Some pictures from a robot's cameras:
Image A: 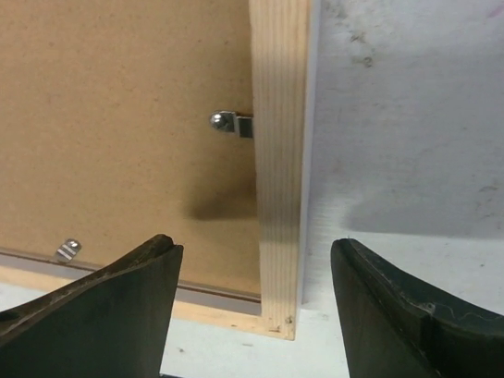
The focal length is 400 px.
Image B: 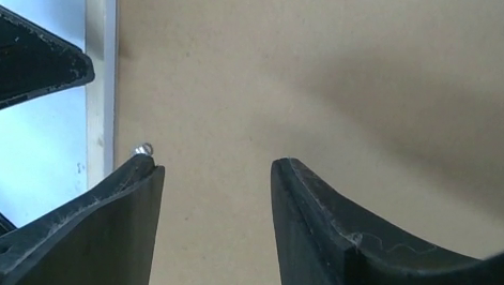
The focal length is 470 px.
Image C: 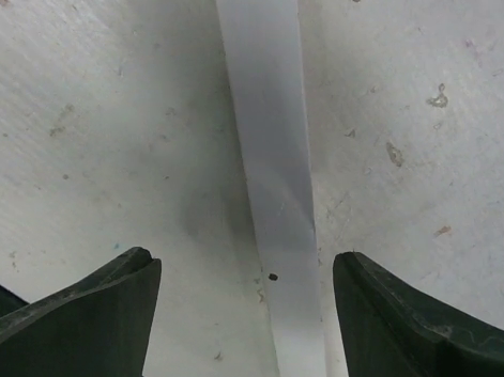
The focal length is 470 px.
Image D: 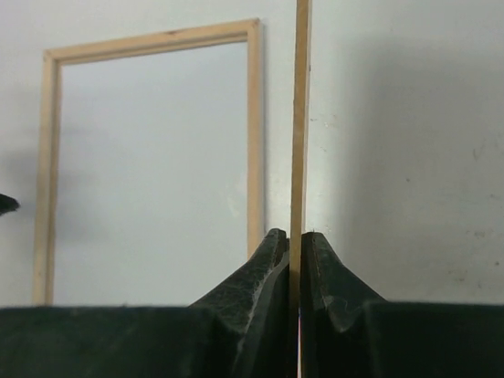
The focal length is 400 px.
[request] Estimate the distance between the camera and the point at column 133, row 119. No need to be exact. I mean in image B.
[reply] approx. 251 mm
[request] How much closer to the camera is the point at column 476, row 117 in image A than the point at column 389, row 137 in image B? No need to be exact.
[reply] 56 mm
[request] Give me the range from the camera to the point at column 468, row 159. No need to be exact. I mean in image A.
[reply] approx. 128 mm
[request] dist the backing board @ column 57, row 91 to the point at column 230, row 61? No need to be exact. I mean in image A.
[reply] approx. 71 mm
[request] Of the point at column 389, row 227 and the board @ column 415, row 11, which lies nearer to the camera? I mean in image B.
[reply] the point at column 389, row 227
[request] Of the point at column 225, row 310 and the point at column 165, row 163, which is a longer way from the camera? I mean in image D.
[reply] the point at column 165, row 163
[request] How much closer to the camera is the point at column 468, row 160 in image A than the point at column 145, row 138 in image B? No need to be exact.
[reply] 124 mm
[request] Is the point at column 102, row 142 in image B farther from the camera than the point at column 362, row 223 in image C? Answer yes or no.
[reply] yes
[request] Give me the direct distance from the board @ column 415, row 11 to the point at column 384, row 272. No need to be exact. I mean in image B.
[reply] approx. 123 mm
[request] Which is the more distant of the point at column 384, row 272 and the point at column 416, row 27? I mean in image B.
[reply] the point at column 416, row 27
